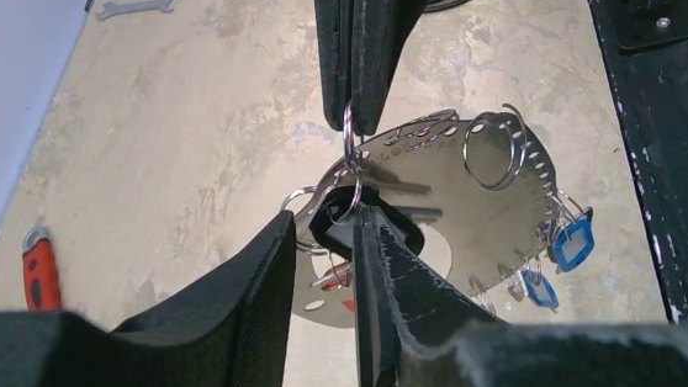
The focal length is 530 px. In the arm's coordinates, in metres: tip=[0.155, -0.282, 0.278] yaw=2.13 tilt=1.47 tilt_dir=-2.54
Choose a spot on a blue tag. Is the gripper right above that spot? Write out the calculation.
Blue tag: pixel (538, 287)
Spot straight below the gripper: (335, 220)
Offset right in the image ≈ 0.024 m
Offset up in the image ≈ 0.056 m (as if seen from straight overhead; perspective puts the point's pixel below the landing spot)
Image right, in the arm's axes = (cos(yaw), sin(yaw)) = (cos(2.13), sin(2.13)) = (-0.531, 0.848)
Image up, in the arm's axes = (-sin(yaw), cos(yaw)) = (-0.848, -0.531)
Move = offset right × image right + offset up × image up = 0.024 × (-0.531, 0.848) + 0.056 × (-0.848, -0.531) = (-0.060, -0.009) m
New position = tip + move = (0.155, -0.282) + (-0.060, -0.009) = (0.095, -0.291) m
Distance to move = √((-0.060)² + (-0.009)²) = 0.061 m
Lined up (within 0.02 m)? 0.061 ≥ 0.02, so no
